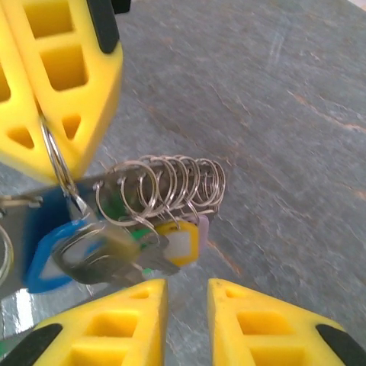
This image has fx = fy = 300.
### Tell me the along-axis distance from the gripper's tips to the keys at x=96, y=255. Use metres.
0.010 m from the fingertips.

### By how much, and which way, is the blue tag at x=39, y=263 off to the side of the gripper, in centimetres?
About 4.5 cm to the left.

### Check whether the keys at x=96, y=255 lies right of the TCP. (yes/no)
No

